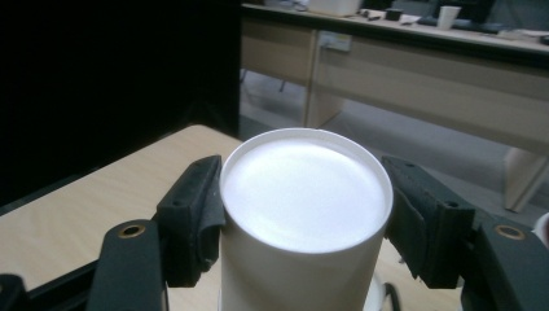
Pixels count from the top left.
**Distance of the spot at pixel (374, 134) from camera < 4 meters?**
yes

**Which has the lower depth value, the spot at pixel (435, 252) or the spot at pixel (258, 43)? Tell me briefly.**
Should be the spot at pixel (435, 252).

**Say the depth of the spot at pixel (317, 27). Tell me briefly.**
Estimated at 1.559 meters.

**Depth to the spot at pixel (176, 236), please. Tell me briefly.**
Roughly 0.068 meters from the viewpoint.

